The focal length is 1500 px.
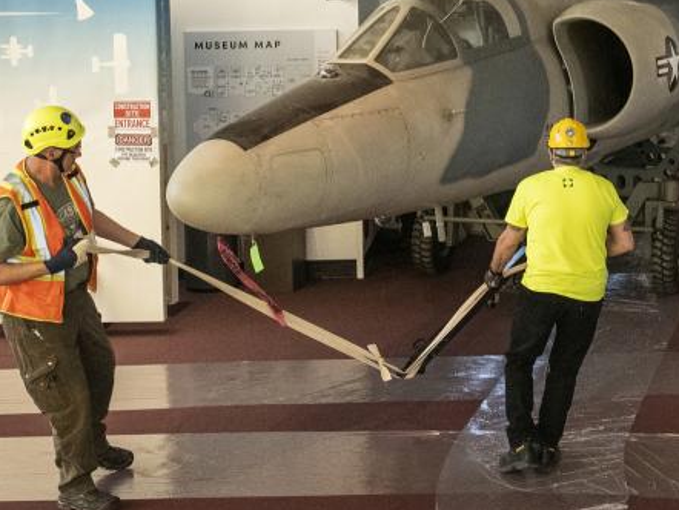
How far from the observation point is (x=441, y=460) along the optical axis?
6.89m

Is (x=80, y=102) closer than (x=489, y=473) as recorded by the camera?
No

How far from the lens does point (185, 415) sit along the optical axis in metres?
7.82

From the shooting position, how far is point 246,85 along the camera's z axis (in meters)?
10.9

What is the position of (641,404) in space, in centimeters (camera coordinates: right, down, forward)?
(154, 76, 764)

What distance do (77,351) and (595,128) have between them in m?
4.23

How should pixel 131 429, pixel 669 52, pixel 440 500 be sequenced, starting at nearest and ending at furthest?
pixel 440 500
pixel 131 429
pixel 669 52

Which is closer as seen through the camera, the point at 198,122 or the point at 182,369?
the point at 182,369

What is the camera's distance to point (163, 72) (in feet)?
32.1

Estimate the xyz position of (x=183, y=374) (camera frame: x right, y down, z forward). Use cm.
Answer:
(-88, 67, 866)

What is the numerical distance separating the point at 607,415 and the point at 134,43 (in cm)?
398

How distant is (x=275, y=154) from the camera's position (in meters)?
7.77

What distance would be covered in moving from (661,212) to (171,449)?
4.43 m

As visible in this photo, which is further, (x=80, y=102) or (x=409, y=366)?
(x=80, y=102)

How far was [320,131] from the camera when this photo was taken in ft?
26.2

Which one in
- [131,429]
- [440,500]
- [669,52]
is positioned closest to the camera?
[440,500]

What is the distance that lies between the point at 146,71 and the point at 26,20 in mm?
837

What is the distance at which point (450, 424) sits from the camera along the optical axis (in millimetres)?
7438

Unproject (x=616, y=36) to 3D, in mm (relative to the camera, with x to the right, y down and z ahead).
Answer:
(1841, -1451, 9811)

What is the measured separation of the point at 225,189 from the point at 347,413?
4.26 ft

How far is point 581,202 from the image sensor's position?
6.27 m

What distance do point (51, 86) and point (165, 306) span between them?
1.58 meters

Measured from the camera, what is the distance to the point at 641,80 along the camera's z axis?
30.4ft
